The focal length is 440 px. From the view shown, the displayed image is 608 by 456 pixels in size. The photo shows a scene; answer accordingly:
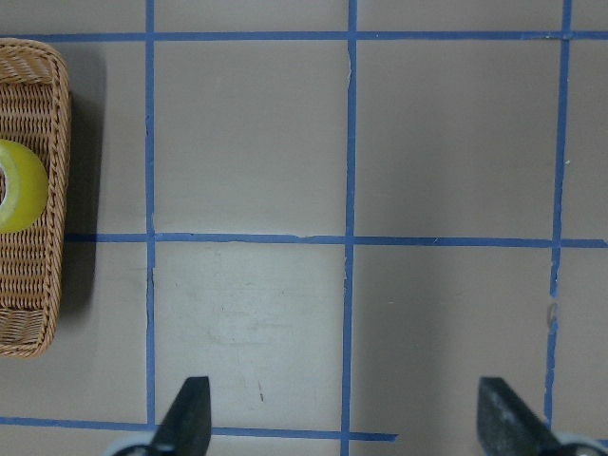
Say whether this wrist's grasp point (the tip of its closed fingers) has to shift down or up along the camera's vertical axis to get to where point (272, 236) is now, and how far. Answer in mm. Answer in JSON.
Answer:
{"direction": "up", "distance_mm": 50}

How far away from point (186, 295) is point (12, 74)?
327mm

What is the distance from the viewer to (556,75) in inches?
19.89

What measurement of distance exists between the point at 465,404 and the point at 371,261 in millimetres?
205

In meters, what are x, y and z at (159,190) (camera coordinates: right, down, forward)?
(-0.178, -0.048, 0.533)

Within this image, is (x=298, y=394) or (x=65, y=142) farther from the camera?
(x=298, y=394)

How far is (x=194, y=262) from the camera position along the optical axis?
1.756 feet

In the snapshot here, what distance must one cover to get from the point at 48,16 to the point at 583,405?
79.3 cm

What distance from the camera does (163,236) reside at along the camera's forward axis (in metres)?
0.536

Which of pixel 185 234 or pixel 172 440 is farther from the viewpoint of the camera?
pixel 185 234

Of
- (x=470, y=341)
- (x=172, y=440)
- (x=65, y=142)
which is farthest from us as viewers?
(x=470, y=341)

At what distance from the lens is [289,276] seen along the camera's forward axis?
0.531 meters

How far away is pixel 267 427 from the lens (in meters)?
0.540

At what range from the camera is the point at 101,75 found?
53.0 cm

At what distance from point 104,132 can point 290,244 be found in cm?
26.3

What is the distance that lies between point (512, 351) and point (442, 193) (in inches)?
8.08

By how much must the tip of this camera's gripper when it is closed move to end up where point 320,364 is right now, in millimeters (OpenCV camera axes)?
(5, 106, 374)

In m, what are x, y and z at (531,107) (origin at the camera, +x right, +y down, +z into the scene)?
(0.260, -0.141, 0.508)

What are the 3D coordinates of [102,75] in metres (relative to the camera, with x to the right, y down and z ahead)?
(-0.246, -0.186, 0.530)

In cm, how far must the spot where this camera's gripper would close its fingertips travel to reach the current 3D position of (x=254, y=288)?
38.1

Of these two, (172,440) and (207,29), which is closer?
(172,440)

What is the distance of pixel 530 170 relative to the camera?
0.512 metres

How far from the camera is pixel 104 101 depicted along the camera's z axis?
1.743 feet

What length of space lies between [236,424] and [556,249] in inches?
17.20

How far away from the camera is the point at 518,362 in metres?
0.523

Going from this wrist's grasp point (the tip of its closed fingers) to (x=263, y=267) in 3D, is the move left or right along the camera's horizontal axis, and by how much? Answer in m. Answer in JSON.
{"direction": "left", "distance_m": 0.064}

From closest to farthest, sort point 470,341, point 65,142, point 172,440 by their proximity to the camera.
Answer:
point 172,440, point 65,142, point 470,341
